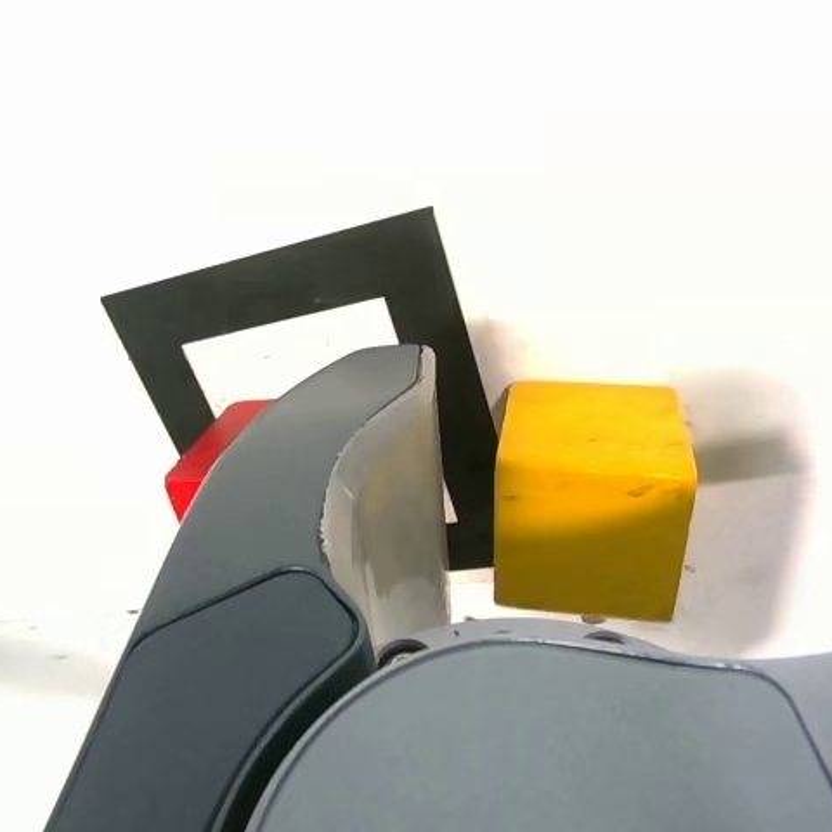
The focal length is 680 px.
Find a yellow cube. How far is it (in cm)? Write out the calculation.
Location: (593, 496)
Edges: (494, 498), (693, 503)
Apparent size = √((693 − 494)² + (503 − 498)²) = 199 px
Actual size ≈ 4.0 cm
Depth = focal length × actual size ÷ apparent size = 680 × 4.0 ÷ 199 = 13.7 cm
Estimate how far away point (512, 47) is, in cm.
13.7
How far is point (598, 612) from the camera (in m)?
0.151
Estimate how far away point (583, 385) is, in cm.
16.6
